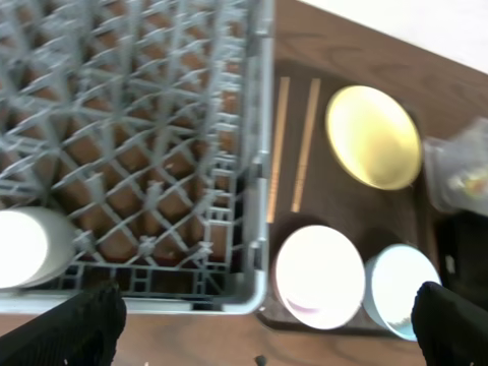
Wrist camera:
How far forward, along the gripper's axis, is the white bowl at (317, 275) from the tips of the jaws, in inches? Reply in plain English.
The fingertips would draw even with the white bowl at (317, 275) after a forward move of 10.8 inches.
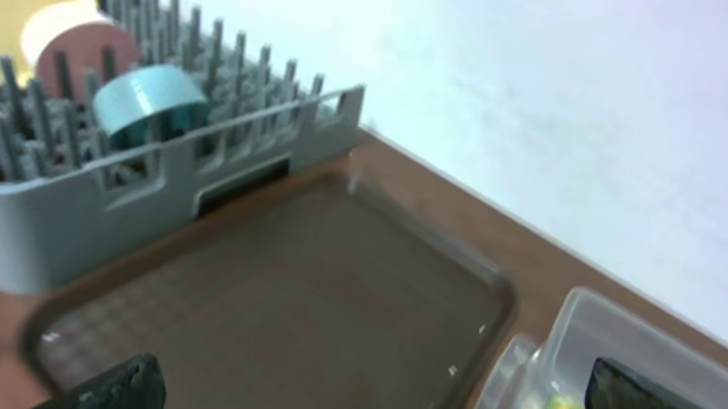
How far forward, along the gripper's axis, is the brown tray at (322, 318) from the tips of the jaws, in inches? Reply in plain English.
The fingertips would draw even with the brown tray at (322, 318) after a forward move of 10.5 inches.
